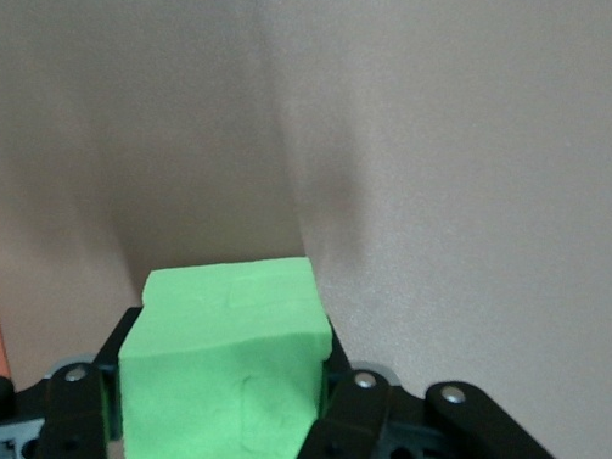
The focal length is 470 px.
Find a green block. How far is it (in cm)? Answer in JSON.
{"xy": [228, 343], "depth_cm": 12.3}
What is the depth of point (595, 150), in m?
0.172
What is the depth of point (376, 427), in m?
0.092
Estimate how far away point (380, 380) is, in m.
0.114
